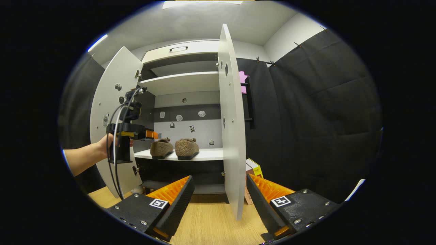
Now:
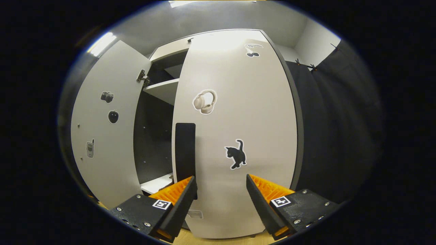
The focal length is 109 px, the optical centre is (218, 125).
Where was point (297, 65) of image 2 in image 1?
[256, 62]
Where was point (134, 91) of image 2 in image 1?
[133, 84]
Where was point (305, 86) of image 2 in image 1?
[260, 79]
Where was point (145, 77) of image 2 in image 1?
[139, 74]
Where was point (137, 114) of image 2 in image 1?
[134, 100]
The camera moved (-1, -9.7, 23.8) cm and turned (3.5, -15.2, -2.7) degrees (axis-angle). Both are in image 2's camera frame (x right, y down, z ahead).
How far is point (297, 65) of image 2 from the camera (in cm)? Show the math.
Same point in image 1: (256, 62)
Lens distortion: too large to triangulate
Estimated depth ~ 66.8 cm
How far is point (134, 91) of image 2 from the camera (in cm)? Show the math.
Same point in image 1: (133, 84)
Lens distortion: too large to triangulate
Estimated depth ~ 29.7 cm
